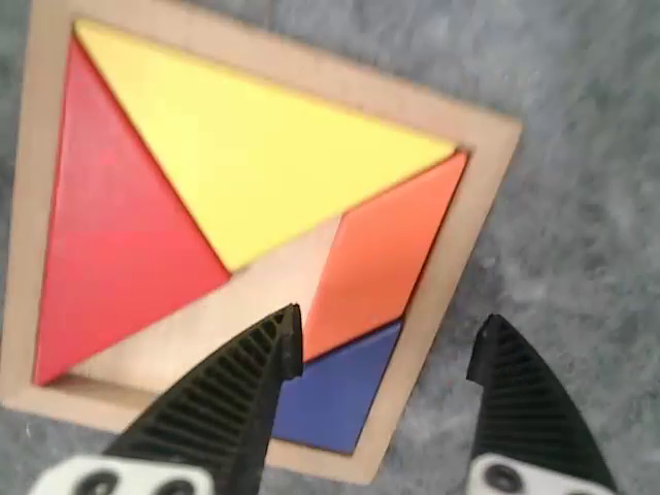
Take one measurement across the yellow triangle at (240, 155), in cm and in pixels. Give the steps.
True size ~ 4.6 cm
Endpoints: (211, 244), (266, 81)
Size in pixels = sqrt((266 - 211)**2 + (244 - 81)**2) = 172 px
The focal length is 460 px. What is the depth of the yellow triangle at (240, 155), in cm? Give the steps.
Distance from the camera = focal length * true size / size in pixels = 460 * 4.6 / 172 = 12.3 cm
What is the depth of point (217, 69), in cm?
11.4
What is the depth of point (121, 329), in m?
0.138
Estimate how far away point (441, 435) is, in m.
0.162
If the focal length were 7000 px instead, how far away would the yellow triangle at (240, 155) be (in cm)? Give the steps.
Distance from the camera = focal length * true size / size in pixels = 7000 * 4.6 / 172 = 187.2 cm
